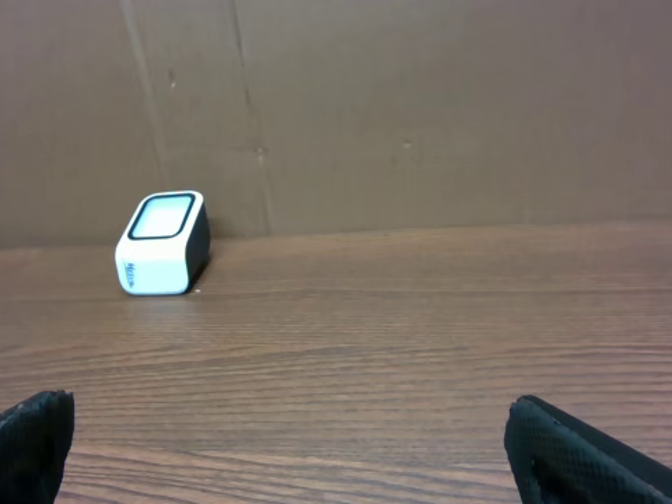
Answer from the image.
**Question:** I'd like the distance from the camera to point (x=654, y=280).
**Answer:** Around 467 mm.

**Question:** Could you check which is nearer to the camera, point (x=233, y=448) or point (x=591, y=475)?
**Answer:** Point (x=591, y=475).

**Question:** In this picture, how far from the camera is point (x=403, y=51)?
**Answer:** Around 534 mm.

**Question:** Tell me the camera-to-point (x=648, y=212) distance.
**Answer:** Around 588 mm.

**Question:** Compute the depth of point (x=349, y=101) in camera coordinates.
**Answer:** Around 563 mm.

